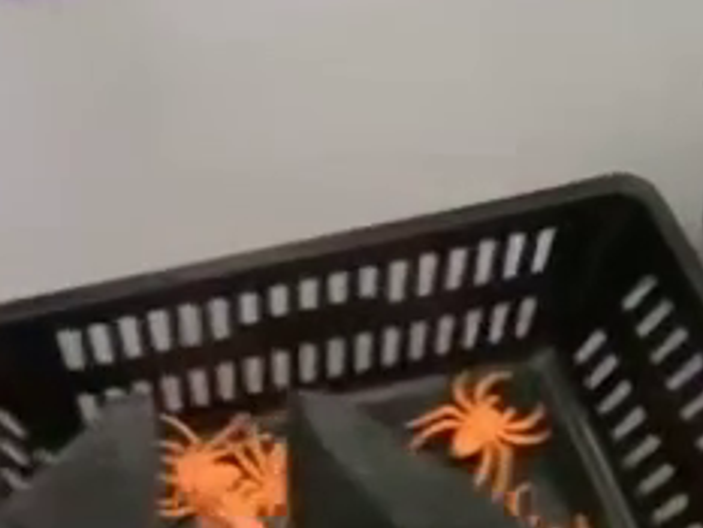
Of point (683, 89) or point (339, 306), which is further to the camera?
point (683, 89)

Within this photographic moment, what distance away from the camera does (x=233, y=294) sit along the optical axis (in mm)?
219

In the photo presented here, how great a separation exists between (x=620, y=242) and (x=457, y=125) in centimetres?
8.6

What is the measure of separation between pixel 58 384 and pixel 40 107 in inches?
4.73

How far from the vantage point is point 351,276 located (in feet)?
0.748

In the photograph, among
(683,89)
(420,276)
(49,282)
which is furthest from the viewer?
(683,89)

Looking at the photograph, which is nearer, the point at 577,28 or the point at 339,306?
the point at 339,306

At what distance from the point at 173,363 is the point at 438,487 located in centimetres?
15.5

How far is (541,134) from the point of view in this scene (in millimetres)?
313

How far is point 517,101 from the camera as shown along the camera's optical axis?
32.0 centimetres

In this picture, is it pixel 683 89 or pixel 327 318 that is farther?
pixel 683 89

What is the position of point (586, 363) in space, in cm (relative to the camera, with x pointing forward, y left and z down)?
(25.8, -5.5, 2.5)

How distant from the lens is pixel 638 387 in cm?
24.4

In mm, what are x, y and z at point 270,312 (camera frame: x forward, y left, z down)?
(228, 19, 11)

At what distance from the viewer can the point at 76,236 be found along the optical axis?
28.1 centimetres

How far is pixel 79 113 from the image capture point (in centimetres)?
30.7

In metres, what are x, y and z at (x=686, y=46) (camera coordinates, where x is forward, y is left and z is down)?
(0.336, -0.100, -0.067)

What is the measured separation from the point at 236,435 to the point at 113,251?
0.070 m

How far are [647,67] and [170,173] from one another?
15.1 cm

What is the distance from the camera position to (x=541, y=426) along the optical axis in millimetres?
257

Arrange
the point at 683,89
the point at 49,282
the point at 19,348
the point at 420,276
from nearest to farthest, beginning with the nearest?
the point at 19,348, the point at 420,276, the point at 49,282, the point at 683,89

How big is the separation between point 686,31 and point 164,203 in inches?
6.87

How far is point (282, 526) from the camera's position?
9.19 inches
